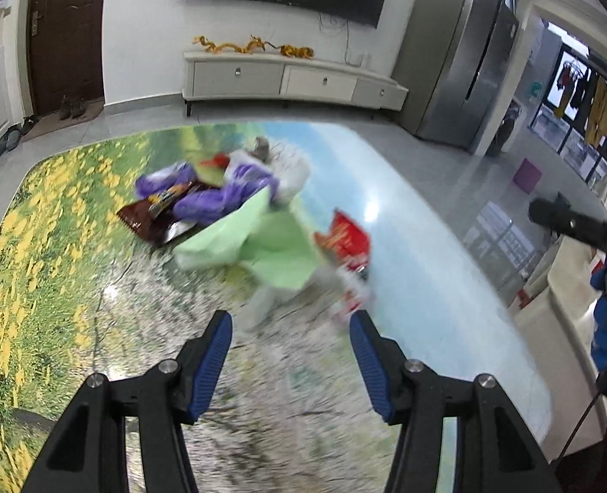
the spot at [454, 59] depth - 144 cm
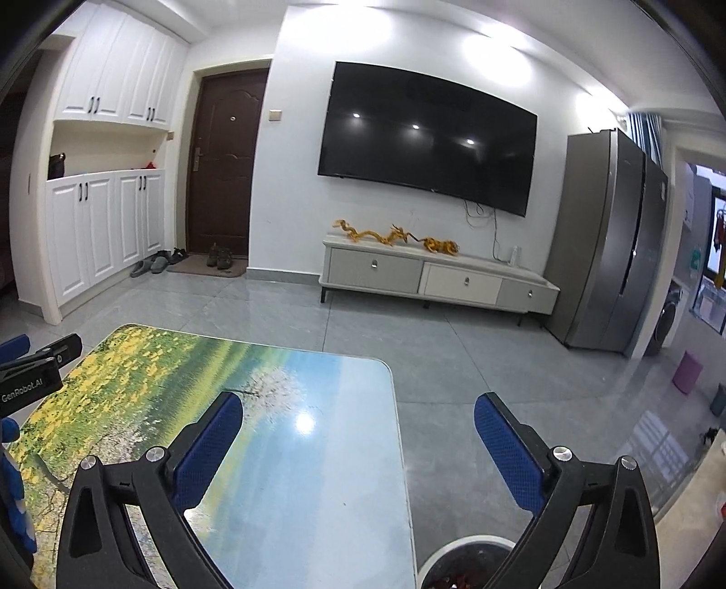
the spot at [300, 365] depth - 46 cm
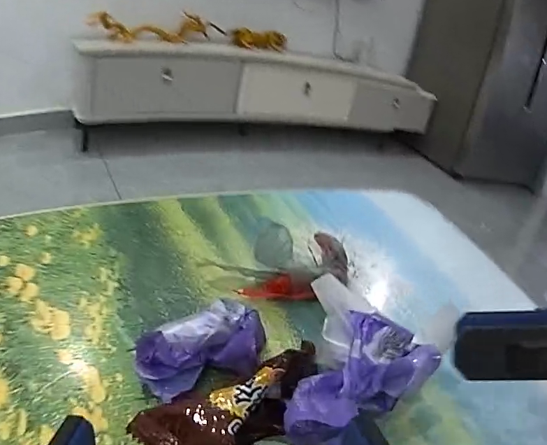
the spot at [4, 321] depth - 21 cm
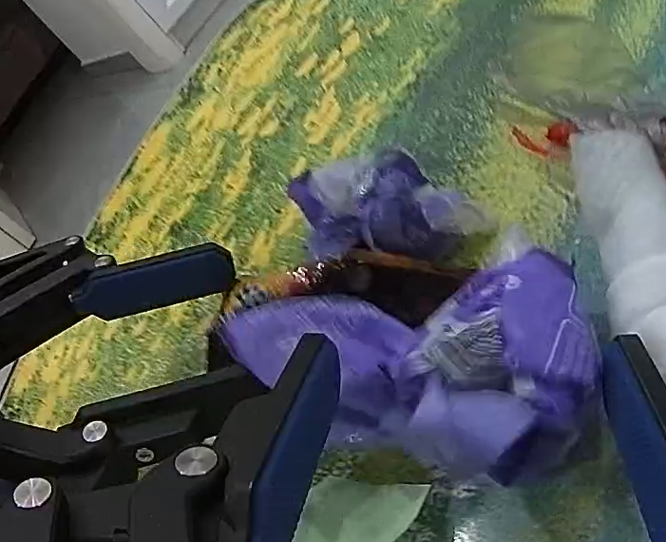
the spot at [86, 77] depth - 256 cm
